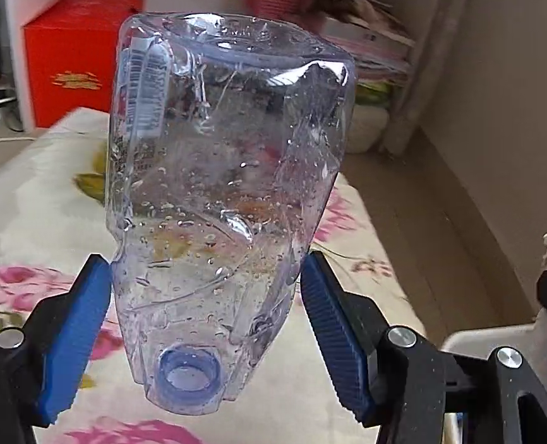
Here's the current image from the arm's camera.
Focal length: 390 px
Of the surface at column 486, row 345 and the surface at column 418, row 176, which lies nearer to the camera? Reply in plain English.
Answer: Checking the surface at column 486, row 345 against the surface at column 418, row 176, the one with less depth is the surface at column 486, row 345.
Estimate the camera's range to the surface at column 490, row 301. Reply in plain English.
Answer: The camera is separated from the surface at column 490, row 301 by 78.8 cm.
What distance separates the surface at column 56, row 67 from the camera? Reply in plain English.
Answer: Along the camera's viewing axis, the surface at column 56, row 67 is 74.2 cm out.
